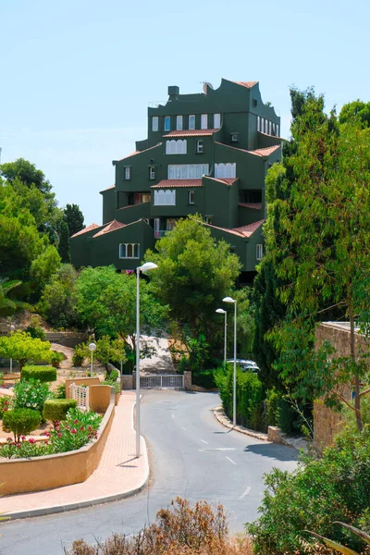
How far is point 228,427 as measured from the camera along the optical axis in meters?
35.9

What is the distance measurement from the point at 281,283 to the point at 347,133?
17.4 m

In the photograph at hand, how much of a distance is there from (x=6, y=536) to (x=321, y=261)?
26.9 ft

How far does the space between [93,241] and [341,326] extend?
47.3 metres

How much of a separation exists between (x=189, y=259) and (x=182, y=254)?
0.61m

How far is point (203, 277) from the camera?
185 feet

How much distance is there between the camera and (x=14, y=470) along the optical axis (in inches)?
726

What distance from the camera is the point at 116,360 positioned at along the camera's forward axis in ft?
173

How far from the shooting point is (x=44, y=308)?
195 feet

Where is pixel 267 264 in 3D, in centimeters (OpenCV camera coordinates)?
(353, -57, 3331)

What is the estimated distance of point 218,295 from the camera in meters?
57.0

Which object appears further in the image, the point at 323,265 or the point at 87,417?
the point at 87,417

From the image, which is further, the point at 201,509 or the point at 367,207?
the point at 367,207

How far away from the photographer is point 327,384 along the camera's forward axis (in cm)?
1330

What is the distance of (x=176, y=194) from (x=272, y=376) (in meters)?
35.9

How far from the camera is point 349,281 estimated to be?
1375 cm

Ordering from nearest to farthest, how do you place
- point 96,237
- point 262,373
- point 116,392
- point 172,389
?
point 262,373, point 116,392, point 172,389, point 96,237

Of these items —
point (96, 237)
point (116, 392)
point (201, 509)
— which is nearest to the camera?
point (201, 509)

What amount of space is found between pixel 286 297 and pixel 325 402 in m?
2.23

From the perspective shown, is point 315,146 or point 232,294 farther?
point 232,294

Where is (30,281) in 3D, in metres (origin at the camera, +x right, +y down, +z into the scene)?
(-10.80, 0.29, 54.47)

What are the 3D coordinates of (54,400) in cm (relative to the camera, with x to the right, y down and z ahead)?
(-490, 462, 2925)

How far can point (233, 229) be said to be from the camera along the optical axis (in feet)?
209
